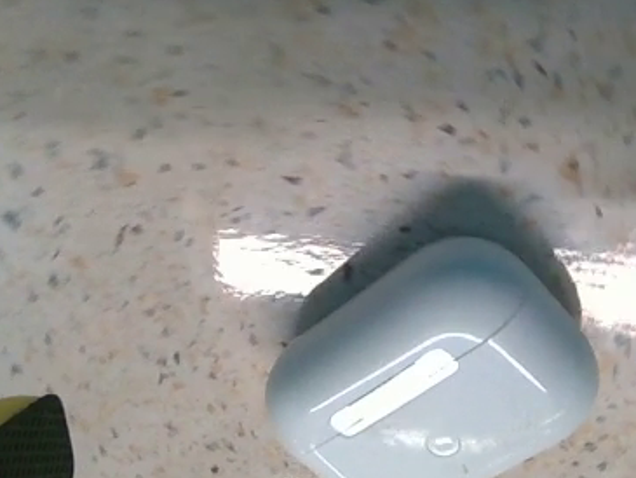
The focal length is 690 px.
> In a straight line, how far is the blank strip at <396, 393> from the fingertips?
A: 2.7 cm
B: 1.5 cm
A
> Tell me the along-axis distance from the gripper's tips to the white charging case at <431, 375>. Answer in cm.
2.2 cm
> How much left-right adjustment before the fingers are lined up with the white charging case at <431, 375> in cm?
1.2 cm right
